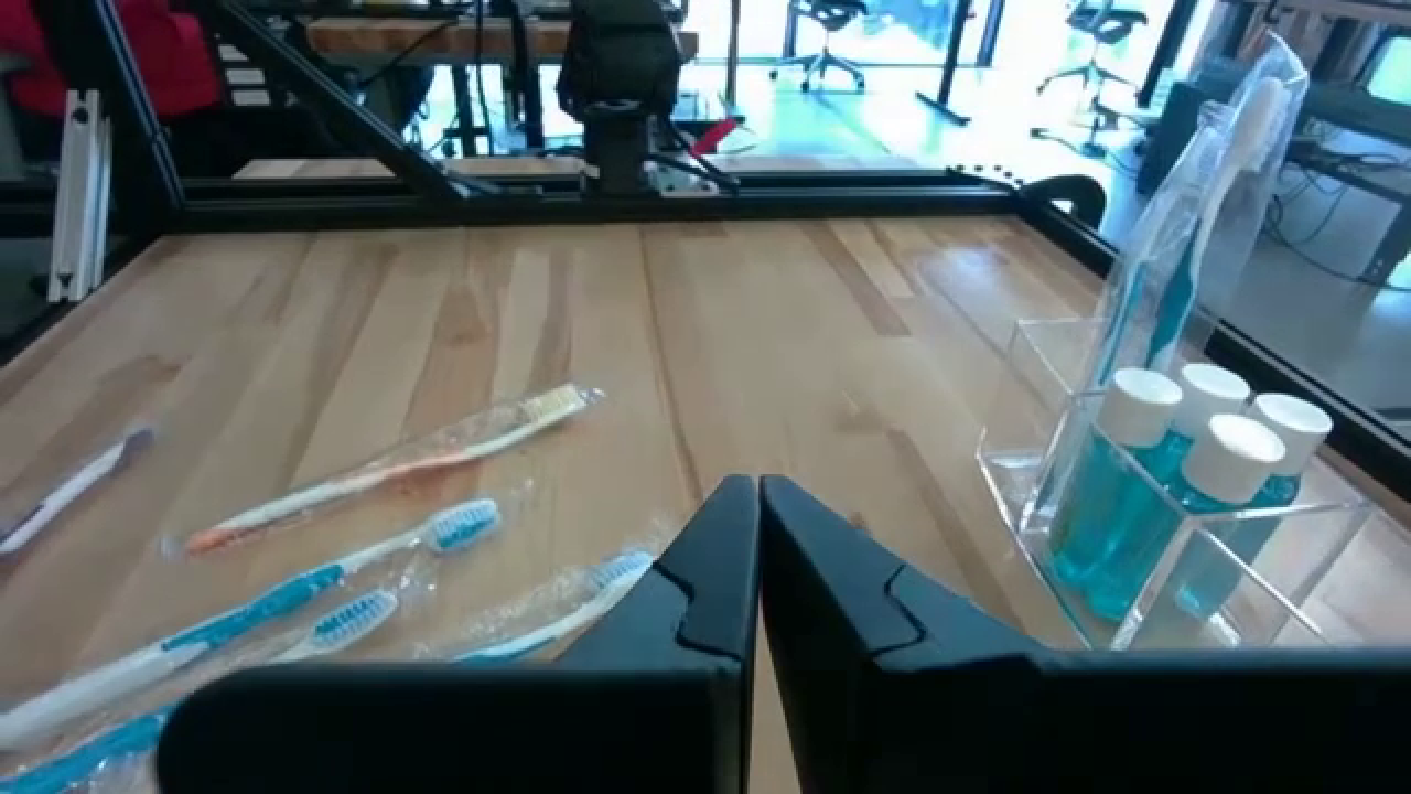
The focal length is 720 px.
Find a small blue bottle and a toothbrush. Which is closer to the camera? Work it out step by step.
Small blue bottle: at (1143, 393), depth ≈ 24.9 cm
Toothbrush: at (545, 409), depth ≈ 36.7 cm
Depths: 24.9 < 36.7
Answer: small blue bottle
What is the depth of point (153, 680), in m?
0.240
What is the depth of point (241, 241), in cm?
54.2
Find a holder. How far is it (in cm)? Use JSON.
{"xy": [1237, 563], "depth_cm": 24.9}
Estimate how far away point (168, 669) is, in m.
0.243
